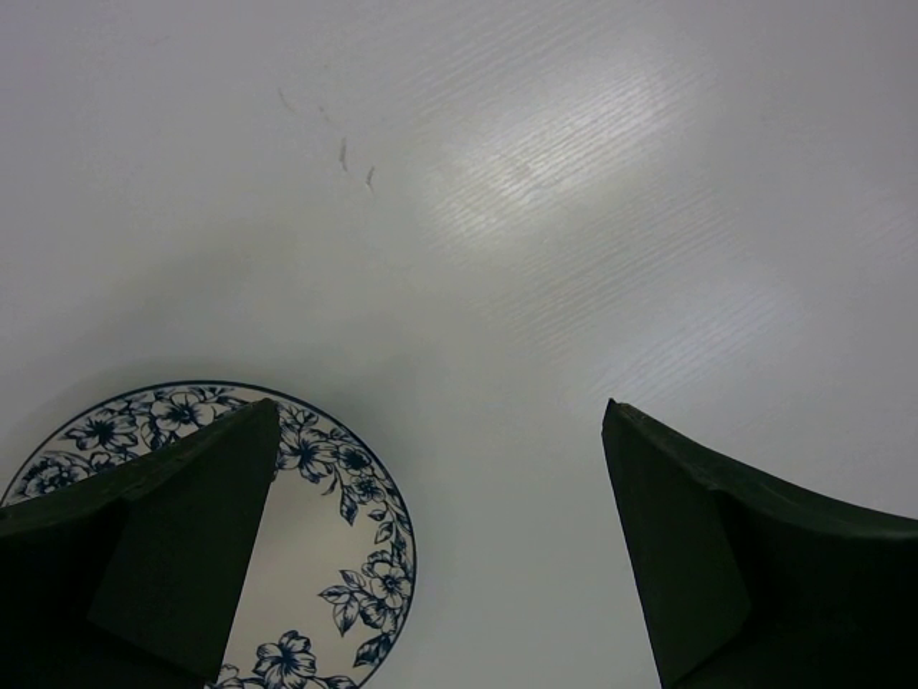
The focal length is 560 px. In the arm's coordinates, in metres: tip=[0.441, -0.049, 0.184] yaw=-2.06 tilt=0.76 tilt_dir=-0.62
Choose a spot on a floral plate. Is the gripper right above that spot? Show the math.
Floral plate: pixel (330, 582)
Going straight down, the gripper lands at: (413, 342)
Gap right in the image ~ -0.050 m
Gap up in the image ~ -0.140 m
Image right, in the arm's axes = (cos(yaw), sin(yaw)) = (cos(-2.06), sin(-2.06)) = (-0.470, -0.883)
Image up, in the arm's axes = (-sin(yaw), cos(yaw)) = (0.883, -0.470)
Move = gap right * image right + gap up * image up = -0.050 * (-0.470, -0.883) + (-0.140) * (0.883, -0.470) = (-0.100, 0.110) m
Goal = tip + move = (0.441, -0.049) + (-0.100, 0.110) = (0.341, 0.061) m
Length of the move = sqrt((-0.100)**2 + 0.110**2) = 0.149 m
Lined up (within 0.02 m)? 0.149 >= 0.02, so no
